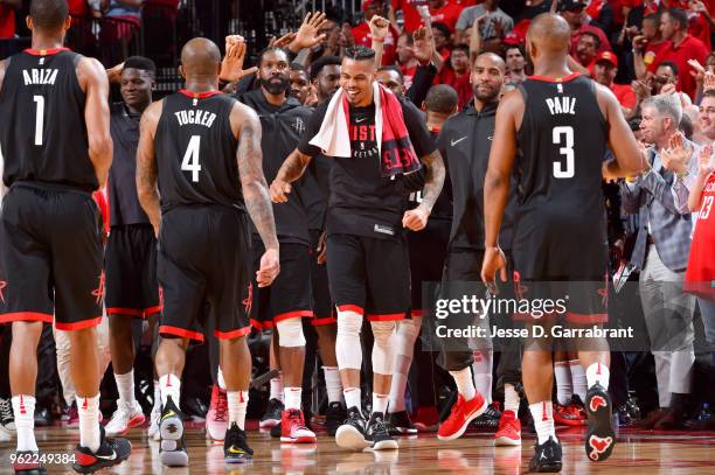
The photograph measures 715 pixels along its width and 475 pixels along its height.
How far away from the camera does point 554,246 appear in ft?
42.3

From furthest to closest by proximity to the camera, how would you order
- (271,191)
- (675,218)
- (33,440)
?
(675,218)
(271,191)
(33,440)

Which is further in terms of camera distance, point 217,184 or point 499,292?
point 499,292

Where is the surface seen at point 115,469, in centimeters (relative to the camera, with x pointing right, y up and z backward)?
(-130, -125, -1362)

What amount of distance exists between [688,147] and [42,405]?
596cm

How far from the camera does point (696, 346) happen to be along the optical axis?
61.4ft

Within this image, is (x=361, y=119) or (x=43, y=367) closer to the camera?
(x=361, y=119)

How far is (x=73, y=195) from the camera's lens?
41.7 feet

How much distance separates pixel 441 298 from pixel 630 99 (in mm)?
5719

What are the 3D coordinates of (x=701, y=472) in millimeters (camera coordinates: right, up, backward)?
(1721, -1174, -12687)

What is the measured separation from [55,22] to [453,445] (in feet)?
15.5

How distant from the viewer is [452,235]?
57.2ft

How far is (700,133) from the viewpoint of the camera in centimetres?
1897

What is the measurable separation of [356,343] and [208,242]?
214 cm

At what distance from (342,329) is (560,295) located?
291 cm

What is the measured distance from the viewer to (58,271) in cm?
1257

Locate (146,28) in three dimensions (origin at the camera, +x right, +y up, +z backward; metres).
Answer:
(-2.35, 2.33, -28.30)

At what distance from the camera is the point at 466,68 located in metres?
24.8

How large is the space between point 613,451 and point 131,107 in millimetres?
5262

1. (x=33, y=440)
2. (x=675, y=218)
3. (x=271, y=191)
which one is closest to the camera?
(x=33, y=440)

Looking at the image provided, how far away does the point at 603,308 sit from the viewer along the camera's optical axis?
13055 millimetres

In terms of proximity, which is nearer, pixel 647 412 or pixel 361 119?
pixel 361 119

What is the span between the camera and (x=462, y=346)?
17.2 metres
